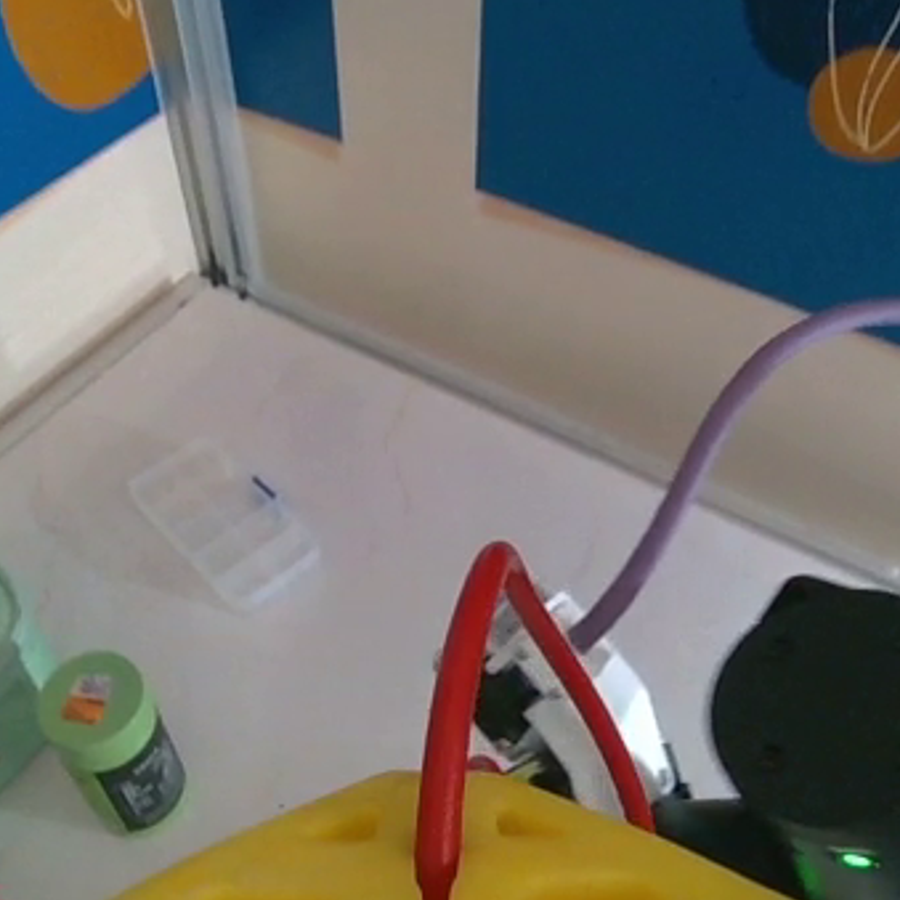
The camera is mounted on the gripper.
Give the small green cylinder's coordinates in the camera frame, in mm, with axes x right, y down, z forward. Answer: (-145, 125, 467)
